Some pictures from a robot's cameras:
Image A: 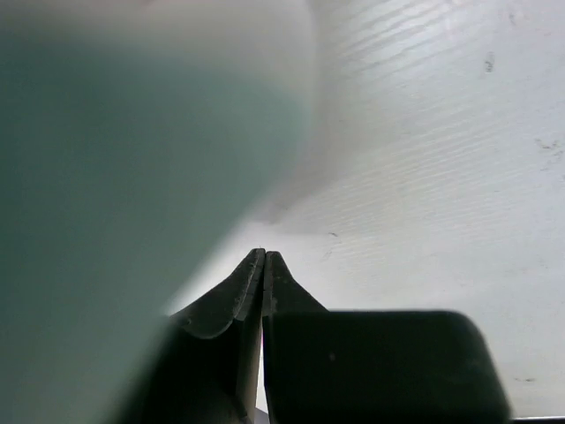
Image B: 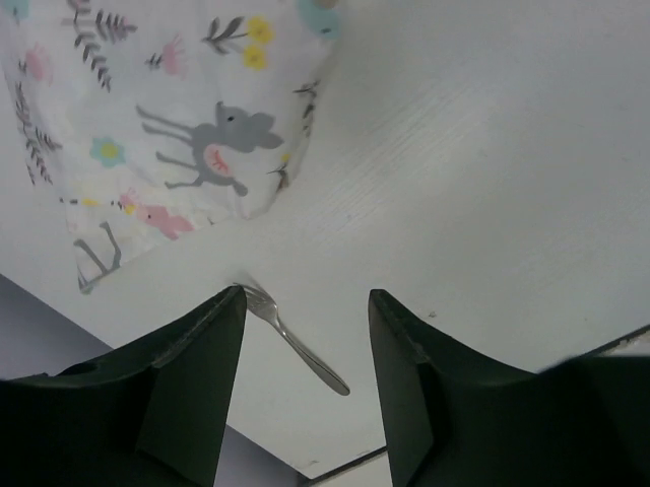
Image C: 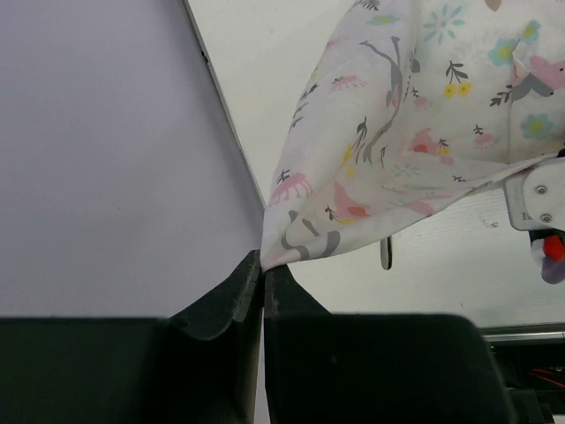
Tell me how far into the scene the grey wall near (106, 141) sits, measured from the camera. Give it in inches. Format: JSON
{"estimate_in": 14.3}
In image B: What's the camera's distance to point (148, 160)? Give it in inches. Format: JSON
{"estimate_in": 12.2}
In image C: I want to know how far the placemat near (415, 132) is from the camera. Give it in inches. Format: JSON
{"estimate_in": 13.4}
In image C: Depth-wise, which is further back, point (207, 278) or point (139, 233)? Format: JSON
{"estimate": "point (207, 278)"}
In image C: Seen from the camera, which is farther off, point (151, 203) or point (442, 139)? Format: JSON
{"estimate": "point (151, 203)"}
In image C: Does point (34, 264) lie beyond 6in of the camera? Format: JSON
{"estimate": true}
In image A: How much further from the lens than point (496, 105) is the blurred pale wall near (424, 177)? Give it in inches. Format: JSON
{"estimate_in": 0.9}
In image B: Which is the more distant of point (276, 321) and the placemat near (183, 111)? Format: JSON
{"estimate": "point (276, 321)"}
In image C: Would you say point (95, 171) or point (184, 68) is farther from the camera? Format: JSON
{"estimate": "point (184, 68)"}
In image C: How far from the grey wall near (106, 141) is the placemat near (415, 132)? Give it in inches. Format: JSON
{"estimate_in": 12.5}
